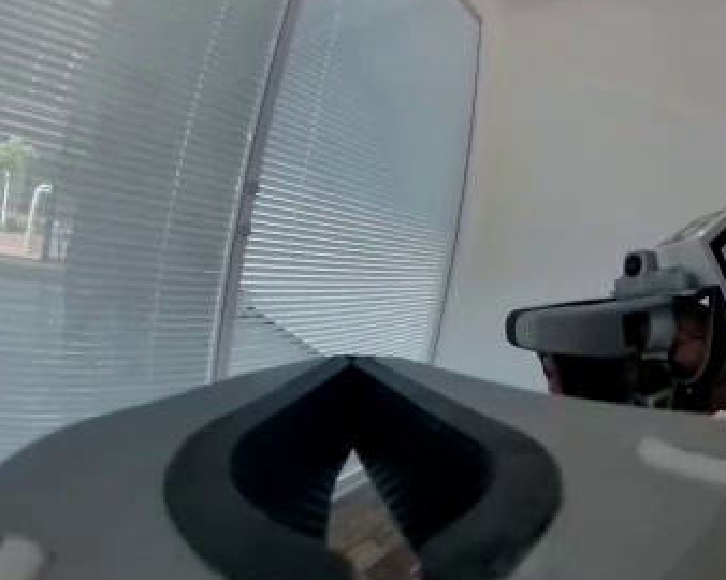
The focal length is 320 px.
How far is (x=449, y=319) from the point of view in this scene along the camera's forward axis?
1617 millimetres

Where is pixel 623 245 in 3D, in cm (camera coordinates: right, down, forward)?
(111.0, -12.0, 118.9)

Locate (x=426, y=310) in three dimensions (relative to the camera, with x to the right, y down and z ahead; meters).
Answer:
(0.288, 0.098, 1.514)

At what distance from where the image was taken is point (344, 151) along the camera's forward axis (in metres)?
0.949

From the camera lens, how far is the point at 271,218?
33.10 inches

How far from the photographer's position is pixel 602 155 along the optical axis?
3.884 ft

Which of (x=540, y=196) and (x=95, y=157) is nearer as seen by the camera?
(x=95, y=157)

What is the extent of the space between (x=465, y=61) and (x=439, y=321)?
4.273ft

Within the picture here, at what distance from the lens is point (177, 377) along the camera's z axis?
770mm

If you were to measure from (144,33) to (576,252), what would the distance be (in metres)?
1.686

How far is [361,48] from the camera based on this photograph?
86.9 cm

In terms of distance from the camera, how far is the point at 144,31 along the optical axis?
1.484 ft

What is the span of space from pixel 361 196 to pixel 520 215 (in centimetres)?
82.1

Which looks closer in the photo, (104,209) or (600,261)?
(104,209)

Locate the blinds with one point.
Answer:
(18, 138)

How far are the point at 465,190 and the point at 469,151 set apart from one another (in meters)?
0.194

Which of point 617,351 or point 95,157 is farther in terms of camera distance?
point 95,157

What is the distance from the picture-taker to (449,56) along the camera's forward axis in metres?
1.201
